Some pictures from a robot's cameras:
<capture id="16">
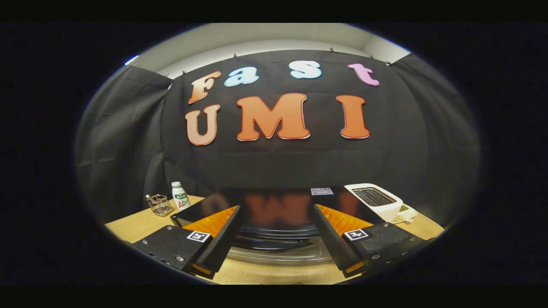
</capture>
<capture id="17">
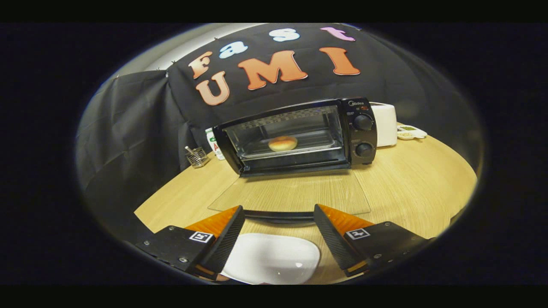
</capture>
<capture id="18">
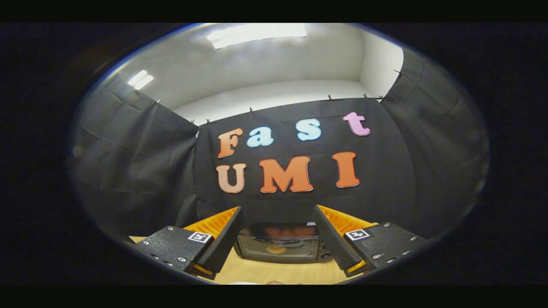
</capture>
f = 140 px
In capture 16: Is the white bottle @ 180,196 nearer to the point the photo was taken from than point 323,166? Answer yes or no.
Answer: yes
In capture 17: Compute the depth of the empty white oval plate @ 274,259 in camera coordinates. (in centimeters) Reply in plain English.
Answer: From where the picture was taken, the empty white oval plate @ 274,259 is about 13.8 cm away.
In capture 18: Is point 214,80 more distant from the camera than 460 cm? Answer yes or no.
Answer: no
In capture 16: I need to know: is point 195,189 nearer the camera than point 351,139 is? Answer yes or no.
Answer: no
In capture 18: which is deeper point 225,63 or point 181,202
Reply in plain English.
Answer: Out of point 225,63 and point 181,202, the one further from the camera is point 225,63.
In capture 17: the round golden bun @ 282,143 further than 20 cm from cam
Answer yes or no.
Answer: yes
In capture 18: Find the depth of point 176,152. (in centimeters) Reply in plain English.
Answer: Along the camera's viewing axis, point 176,152 is 103.9 cm out.
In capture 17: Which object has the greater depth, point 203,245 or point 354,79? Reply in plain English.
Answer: Given point 203,245 and point 354,79, the farther one from the lens is point 354,79.
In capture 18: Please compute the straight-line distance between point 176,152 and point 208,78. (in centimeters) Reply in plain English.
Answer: The actual distance between point 176,152 and point 208,78 is close to 173.0 cm.
